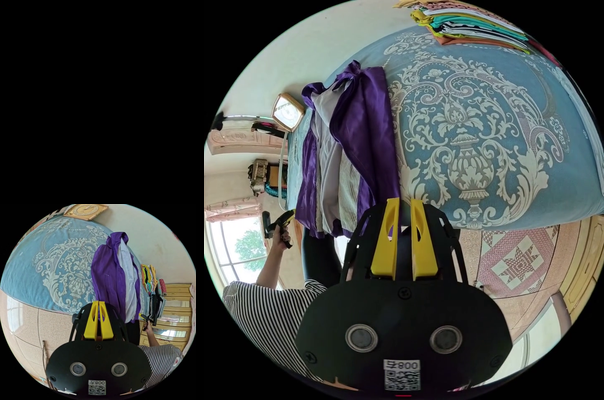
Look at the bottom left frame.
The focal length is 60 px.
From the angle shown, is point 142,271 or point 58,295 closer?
point 58,295

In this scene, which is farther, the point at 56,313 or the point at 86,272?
the point at 56,313

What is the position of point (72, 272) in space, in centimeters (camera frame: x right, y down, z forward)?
(-12.2, -14.4, 22.8)

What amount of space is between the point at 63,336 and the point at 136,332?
1085mm

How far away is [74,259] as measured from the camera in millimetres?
226

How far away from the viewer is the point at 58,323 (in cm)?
72.2

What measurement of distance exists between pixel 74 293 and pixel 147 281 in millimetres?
1119

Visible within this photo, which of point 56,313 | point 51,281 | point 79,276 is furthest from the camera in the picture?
point 56,313

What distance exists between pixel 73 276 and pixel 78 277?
0.023 meters

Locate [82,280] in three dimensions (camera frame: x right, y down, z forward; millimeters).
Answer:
(-77, -114, 258)

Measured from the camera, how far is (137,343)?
1.535 ft

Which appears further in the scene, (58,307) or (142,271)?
(142,271)

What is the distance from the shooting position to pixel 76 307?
24.5cm

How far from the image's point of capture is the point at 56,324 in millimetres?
702

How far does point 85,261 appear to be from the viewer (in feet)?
0.856

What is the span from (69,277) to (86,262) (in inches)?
5.33

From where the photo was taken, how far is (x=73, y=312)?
253 mm

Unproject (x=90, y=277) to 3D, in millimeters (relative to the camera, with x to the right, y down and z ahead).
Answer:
(-43, -139, 277)

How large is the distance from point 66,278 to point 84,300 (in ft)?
0.425

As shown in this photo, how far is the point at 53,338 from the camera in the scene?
662 mm

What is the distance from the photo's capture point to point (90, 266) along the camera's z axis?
0.277m

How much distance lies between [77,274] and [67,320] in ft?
2.575

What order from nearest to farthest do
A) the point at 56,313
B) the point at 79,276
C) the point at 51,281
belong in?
the point at 51,281
the point at 79,276
the point at 56,313
